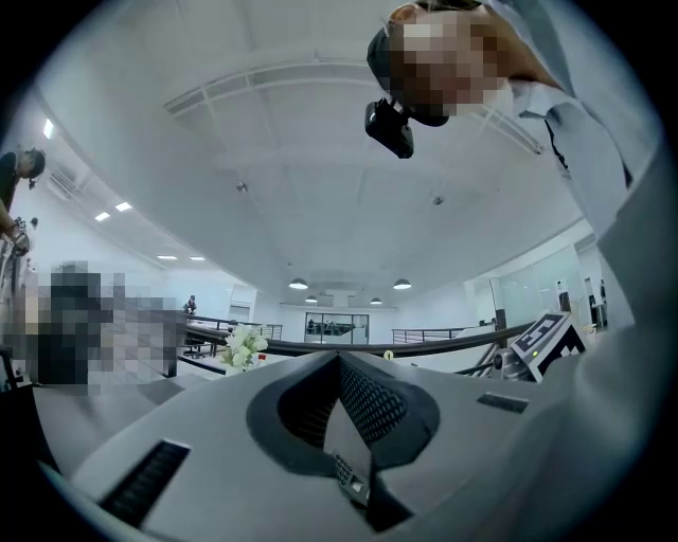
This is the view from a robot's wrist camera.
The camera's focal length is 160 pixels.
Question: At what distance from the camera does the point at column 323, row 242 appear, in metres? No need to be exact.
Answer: Somewhere near 4.63 metres.

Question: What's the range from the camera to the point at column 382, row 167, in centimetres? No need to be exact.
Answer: It's roughly 240 centimetres from the lens.

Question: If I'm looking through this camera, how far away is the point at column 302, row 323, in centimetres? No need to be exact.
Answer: 638 centimetres or so.

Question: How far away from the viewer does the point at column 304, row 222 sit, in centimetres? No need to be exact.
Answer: The depth is 385 centimetres.

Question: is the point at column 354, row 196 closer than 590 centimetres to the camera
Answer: yes

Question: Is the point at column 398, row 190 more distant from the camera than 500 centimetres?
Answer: no

